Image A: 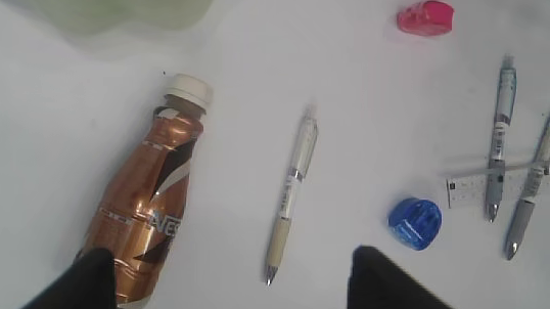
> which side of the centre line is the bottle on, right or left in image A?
left
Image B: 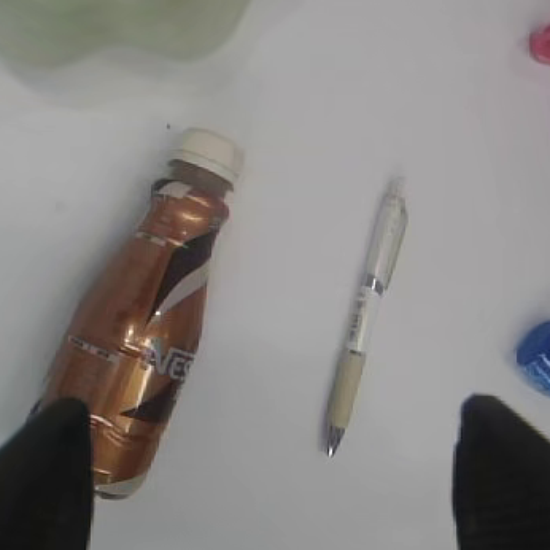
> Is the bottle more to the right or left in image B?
left
